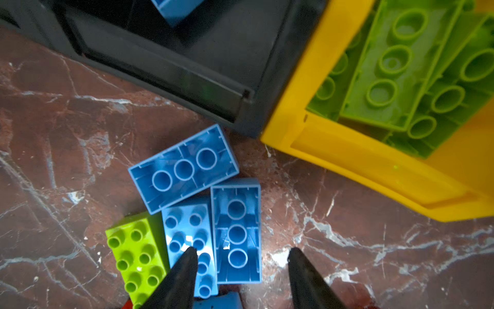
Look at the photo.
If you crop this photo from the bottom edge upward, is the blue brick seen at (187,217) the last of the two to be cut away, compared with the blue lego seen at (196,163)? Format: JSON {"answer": "no"}
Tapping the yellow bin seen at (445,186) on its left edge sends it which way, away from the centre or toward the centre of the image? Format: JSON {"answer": "away from the centre"}
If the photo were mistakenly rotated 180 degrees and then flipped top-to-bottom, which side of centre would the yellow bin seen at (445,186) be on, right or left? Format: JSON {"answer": "left"}
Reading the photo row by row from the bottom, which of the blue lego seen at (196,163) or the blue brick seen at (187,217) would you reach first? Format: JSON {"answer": "the blue brick"}
